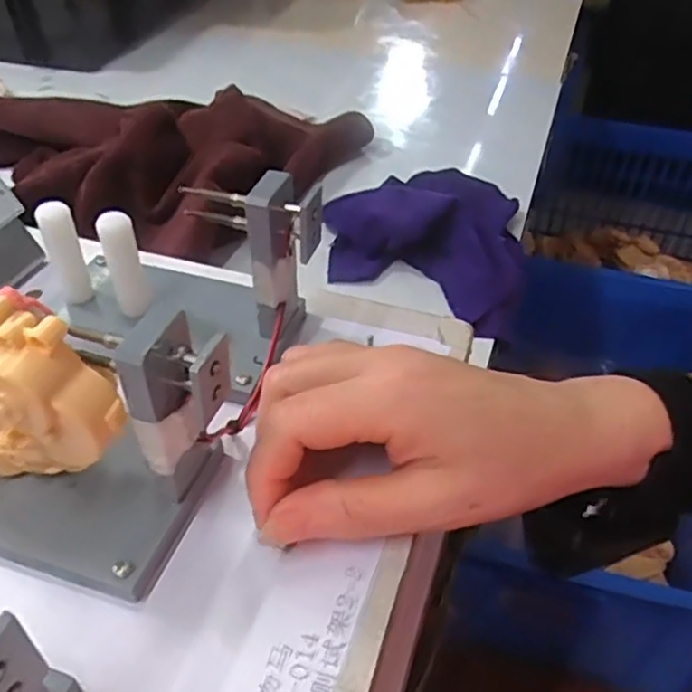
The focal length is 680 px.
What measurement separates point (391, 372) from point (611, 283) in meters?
0.882

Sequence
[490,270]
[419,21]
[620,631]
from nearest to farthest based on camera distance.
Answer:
[490,270]
[620,631]
[419,21]

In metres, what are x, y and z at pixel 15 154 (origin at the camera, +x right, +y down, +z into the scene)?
(-0.282, -0.164, 0.583)

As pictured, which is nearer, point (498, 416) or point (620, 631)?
point (498, 416)

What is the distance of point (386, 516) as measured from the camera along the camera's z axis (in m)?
0.237

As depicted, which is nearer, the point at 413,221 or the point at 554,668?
the point at 413,221

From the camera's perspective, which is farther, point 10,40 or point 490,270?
point 10,40

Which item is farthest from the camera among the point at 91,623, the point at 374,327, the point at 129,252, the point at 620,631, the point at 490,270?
the point at 620,631

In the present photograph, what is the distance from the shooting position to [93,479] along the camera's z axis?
25.5cm

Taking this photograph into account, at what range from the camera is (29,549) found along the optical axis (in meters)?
0.237

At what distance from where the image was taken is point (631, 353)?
106.2 centimetres

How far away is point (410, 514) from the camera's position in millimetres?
237

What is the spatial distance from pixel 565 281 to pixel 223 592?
35.83 inches

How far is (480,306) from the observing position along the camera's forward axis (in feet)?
1.481

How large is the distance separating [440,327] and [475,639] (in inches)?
22.83

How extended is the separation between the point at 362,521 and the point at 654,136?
61.54 inches

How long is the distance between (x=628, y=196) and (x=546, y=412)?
156.5cm

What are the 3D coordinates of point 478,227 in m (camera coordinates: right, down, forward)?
(0.094, -0.084, 0.479)

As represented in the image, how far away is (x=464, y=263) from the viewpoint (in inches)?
18.23

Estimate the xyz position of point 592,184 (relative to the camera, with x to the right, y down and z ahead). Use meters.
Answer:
(0.594, -0.390, 1.627)

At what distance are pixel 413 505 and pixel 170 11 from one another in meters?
0.859

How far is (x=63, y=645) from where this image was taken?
0.221 metres

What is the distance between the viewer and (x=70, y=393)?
21.3 cm
